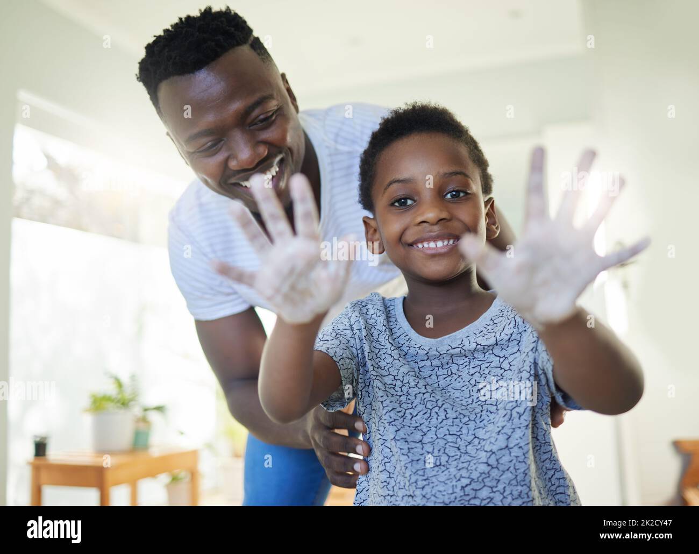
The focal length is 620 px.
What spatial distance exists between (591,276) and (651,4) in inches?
58.3

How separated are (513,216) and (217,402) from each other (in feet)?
4.93

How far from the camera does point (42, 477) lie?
1.87 metres

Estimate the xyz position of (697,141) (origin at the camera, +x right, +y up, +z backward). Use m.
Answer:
(0.87, 0.34, -1.53)

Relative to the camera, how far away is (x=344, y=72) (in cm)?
220

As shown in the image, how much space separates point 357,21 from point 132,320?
145cm

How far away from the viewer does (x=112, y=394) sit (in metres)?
2.23

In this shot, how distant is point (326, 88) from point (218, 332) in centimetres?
147

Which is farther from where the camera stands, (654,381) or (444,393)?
(654,381)

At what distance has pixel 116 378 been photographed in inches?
84.4

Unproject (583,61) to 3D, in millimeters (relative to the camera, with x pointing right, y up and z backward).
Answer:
(917, 844, -2416)

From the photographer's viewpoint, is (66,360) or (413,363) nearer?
(413,363)

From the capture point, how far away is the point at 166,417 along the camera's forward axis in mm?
2605

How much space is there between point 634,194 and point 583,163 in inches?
53.3

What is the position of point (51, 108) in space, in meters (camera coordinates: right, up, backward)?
(-0.94, 0.53, -1.95)

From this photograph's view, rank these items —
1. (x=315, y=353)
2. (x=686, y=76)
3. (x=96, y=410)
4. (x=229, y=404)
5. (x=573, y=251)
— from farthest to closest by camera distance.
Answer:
(x=96, y=410)
(x=686, y=76)
(x=229, y=404)
(x=315, y=353)
(x=573, y=251)

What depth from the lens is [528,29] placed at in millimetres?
2154

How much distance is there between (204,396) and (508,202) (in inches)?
61.2

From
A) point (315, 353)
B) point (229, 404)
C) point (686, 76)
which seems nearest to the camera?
point (315, 353)

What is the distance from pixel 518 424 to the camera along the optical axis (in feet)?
1.95

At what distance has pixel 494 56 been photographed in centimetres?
226

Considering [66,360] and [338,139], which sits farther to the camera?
[66,360]

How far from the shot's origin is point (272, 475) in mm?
1024
